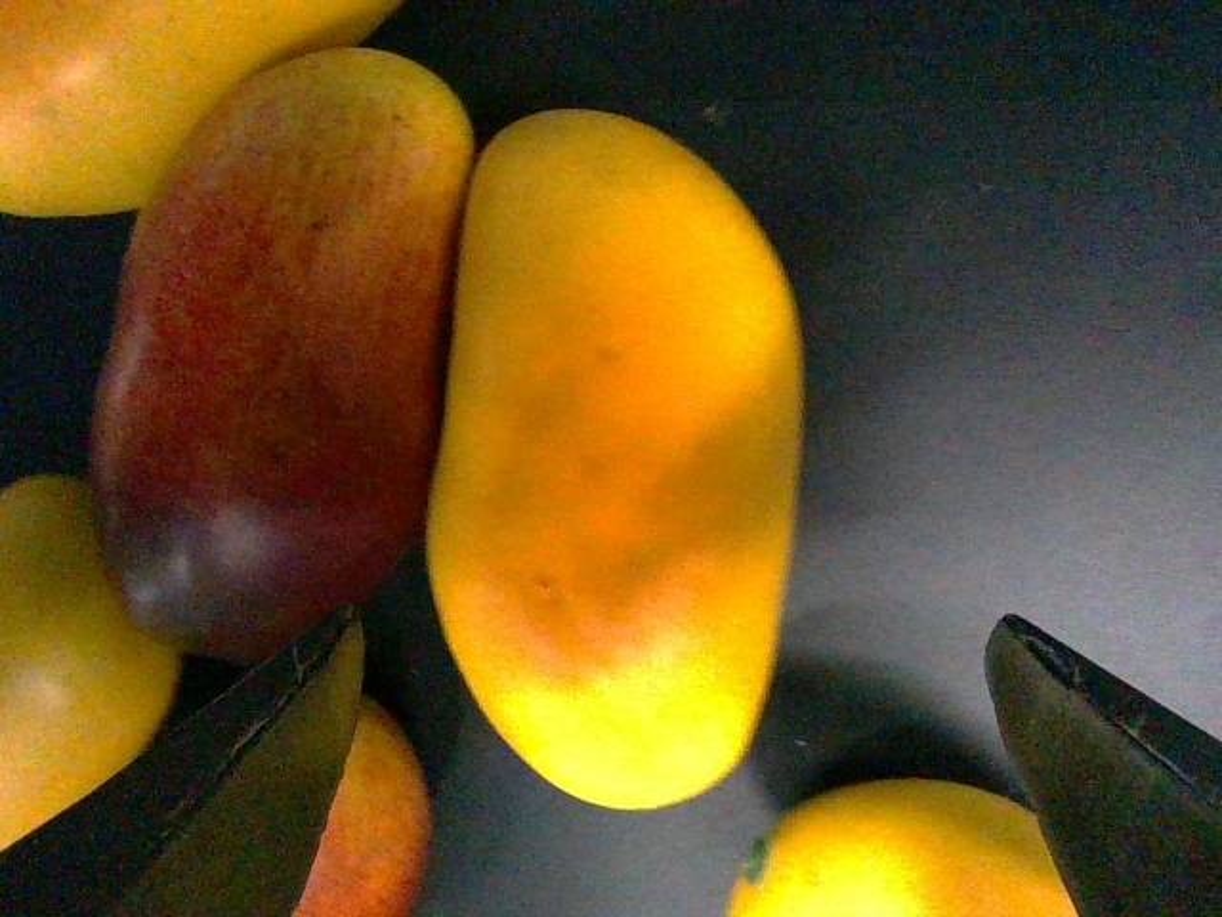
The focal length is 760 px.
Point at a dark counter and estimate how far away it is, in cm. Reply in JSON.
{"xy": [995, 285], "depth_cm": 14.6}
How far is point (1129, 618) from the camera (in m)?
0.148
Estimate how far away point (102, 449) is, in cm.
13.1
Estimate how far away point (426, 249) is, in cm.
12.5
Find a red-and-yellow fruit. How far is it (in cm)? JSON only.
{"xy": [277, 344], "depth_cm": 12.0}
